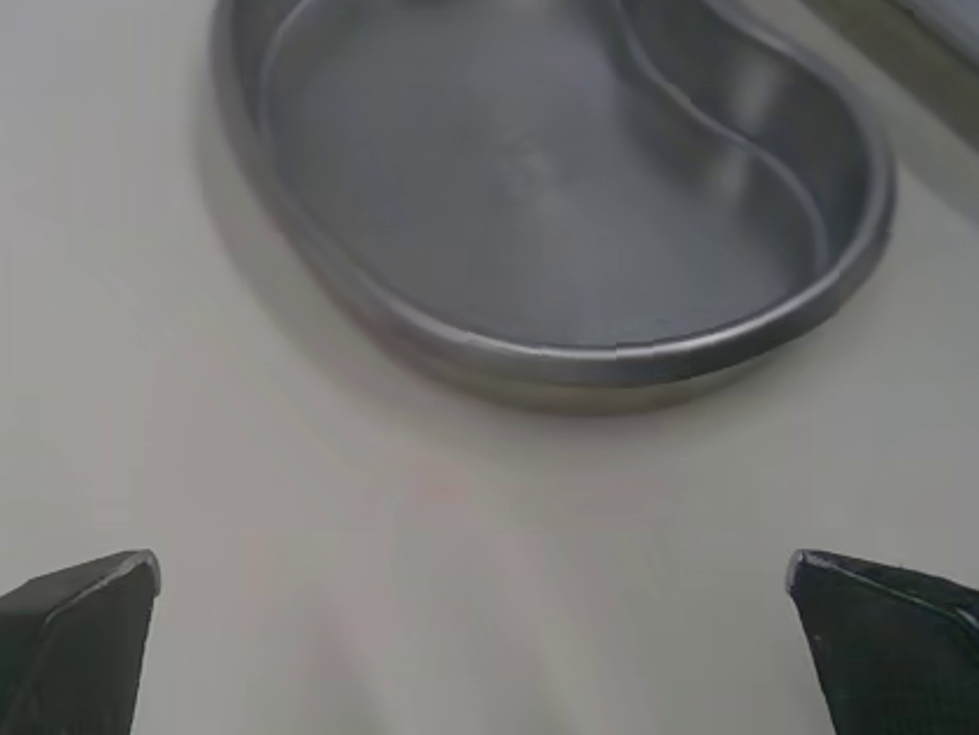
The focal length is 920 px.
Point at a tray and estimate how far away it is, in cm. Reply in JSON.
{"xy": [540, 154], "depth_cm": 20.9}
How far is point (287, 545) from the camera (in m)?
0.167
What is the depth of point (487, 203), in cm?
20.3
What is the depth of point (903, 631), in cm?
8.1
